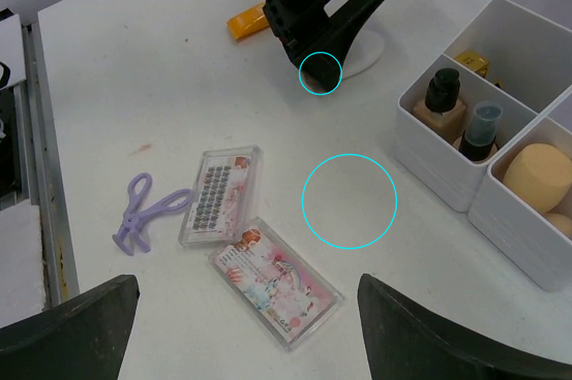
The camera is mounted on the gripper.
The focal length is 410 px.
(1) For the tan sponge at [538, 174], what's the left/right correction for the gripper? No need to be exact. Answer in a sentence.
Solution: My estimate is 19 cm to the right.
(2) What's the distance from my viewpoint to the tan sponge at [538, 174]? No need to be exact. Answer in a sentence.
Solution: I'd estimate 27 cm.
